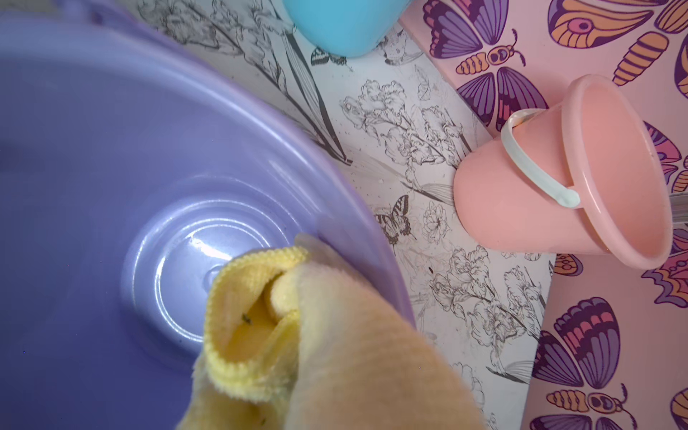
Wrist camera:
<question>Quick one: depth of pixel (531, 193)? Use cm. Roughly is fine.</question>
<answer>28 cm</answer>
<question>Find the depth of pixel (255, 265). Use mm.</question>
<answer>73 mm</answer>
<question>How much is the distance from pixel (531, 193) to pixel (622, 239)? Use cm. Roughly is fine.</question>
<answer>8 cm</answer>
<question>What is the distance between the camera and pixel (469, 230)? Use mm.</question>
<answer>401 mm</answer>
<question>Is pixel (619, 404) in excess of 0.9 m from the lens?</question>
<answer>nope</answer>
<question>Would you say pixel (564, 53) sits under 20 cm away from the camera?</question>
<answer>nope</answer>
